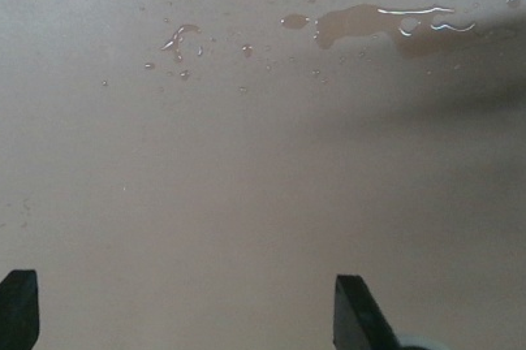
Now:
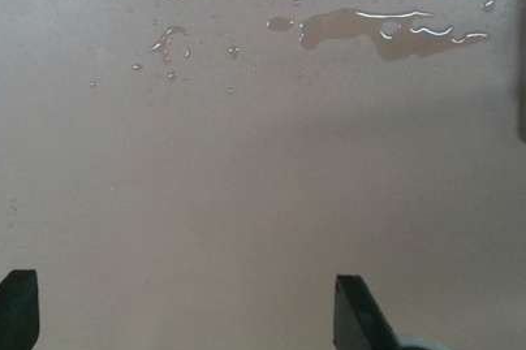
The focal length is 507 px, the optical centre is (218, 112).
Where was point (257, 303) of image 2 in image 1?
[271, 307]
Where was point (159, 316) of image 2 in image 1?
[172, 318]
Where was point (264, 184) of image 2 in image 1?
[279, 185]
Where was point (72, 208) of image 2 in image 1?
[84, 208]
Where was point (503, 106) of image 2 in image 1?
out of view
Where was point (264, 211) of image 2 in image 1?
[279, 213]
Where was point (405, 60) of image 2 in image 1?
[425, 58]
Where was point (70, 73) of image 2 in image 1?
[82, 72]
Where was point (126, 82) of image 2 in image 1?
[139, 81]
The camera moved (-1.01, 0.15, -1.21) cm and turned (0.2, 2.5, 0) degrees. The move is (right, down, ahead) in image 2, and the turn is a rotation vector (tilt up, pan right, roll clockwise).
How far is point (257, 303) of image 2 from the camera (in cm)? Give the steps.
Match in image 1: (271, 307)
Lens distortion: small
Corrected for the turn = (271, 307) rotated by (-0.2, -2.5, 0) degrees = (249, 308)
Disparity in x = 249 - 257 = -8 px, too small to triangulate
Depth ≈ 67.0 cm
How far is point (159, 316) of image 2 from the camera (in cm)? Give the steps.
Match in image 1: (172, 318)
Lens distortion: small
Corrected for the turn = (172, 318) rotated by (-0.2, -2.5, 0) degrees = (150, 321)
Disparity in x = 150 - 159 = -9 px, too small to triangulate
Depth ≈ 67.2 cm
